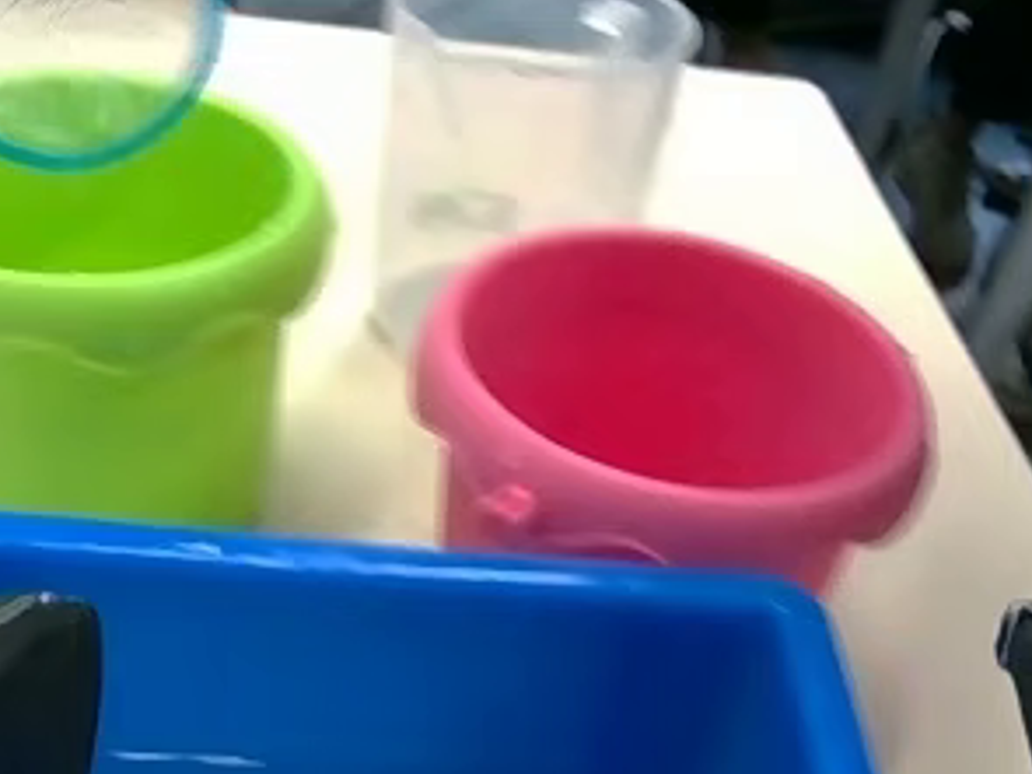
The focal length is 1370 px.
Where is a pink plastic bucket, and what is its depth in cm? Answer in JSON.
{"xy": [638, 394], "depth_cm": 35.1}
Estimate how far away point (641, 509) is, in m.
0.25
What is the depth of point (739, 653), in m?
0.25
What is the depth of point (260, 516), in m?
0.35
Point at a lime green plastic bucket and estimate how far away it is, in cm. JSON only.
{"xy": [85, 320], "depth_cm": 27.2}
